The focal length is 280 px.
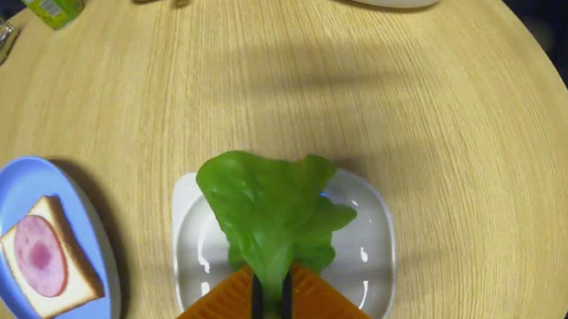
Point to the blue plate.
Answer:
(16, 198)

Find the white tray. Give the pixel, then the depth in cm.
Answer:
(372, 253), 16.9 cm

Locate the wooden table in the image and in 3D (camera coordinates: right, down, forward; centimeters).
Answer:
(274, 67), at (-0.7, -8.9, 22.2)

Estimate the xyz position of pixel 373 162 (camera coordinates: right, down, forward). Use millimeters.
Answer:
(66, 3, 197)

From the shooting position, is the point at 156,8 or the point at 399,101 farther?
the point at 156,8

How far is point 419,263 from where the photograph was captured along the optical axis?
0.173 metres

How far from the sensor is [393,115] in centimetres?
20.7

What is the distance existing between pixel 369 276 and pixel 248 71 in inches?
8.00

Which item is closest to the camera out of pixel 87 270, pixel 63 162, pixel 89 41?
pixel 87 270

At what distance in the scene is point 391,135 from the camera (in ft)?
0.664

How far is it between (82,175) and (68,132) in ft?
0.196

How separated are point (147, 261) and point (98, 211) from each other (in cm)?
6.4

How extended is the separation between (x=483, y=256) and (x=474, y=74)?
192 millimetres

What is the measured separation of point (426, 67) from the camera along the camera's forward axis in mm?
217

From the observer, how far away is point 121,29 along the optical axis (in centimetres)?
24.9

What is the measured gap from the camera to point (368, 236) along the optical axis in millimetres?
172

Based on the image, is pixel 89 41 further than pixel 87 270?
Yes

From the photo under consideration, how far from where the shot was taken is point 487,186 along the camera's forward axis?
18.8cm

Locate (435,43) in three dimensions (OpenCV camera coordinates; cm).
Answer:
(15.2, -13.0, 22.3)

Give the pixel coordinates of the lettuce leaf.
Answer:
(270, 206)

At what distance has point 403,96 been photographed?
211 mm
